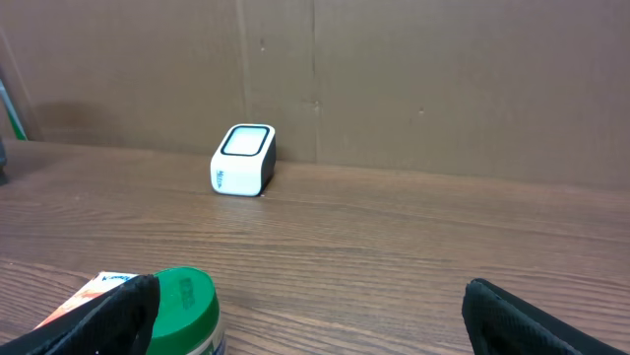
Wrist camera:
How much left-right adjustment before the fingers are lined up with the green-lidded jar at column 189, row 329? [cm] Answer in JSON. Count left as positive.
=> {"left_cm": 8.1}
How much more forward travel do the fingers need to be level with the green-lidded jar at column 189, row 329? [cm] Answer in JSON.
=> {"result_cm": 7.6}
